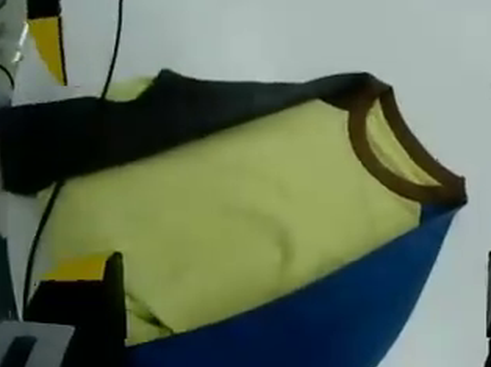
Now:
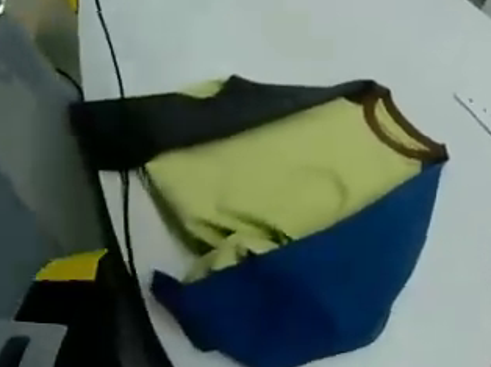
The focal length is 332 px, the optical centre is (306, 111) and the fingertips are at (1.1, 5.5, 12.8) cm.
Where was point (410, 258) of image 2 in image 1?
[377, 351]
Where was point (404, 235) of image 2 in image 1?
[370, 322]
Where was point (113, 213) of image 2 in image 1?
[13, 254]
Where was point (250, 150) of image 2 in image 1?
[168, 180]
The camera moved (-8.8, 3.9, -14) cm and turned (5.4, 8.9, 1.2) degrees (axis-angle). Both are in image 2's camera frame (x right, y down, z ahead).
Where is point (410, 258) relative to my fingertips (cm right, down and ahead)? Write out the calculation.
Same point in image 1: (377, 351)
Lens distortion: too large to triangulate
Depth ≈ 30.1 cm
Right of the camera ≈ 10.5 cm
Down from the camera ≈ 15.0 cm
From the fingertips = (right, down, depth) − fingertips = (10.5, 15.0, 30.1) − (1.1, 5.5, 12.8) = (9.4, 9.5, 17.3) cm
If I closed now, would that point be between the fingertips? no
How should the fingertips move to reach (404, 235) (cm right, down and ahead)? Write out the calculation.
Same point in image 1: (370, 322)
Lens distortion: too large to triangulate
Depth ≈ 32.2 cm
Right of the camera ≈ 10.3 cm
Down from the camera ≈ 13.1 cm
From the fingertips = (right, down, depth) − fingertips = (10.3, 13.1, 32.2) − (1.1, 5.5, 12.8) = (9.2, 7.6, 19.4) cm
If I closed now, would that point be between the fingertips? no
